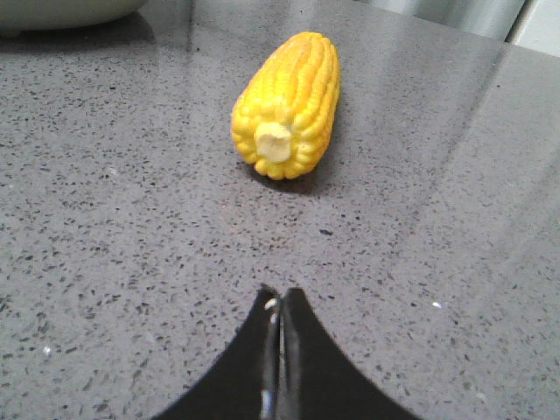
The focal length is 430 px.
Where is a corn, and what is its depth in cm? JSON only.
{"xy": [283, 115], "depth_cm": 19.6}
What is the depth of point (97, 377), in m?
0.129
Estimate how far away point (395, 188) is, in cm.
24.3
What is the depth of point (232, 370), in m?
0.076
